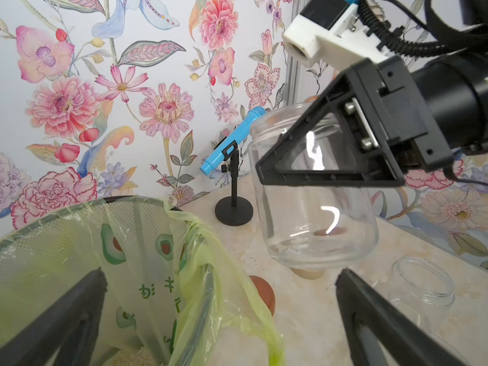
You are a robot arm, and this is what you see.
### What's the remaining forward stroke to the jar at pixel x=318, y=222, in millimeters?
52 mm

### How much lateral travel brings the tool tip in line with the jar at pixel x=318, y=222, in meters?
right by 0.062 m

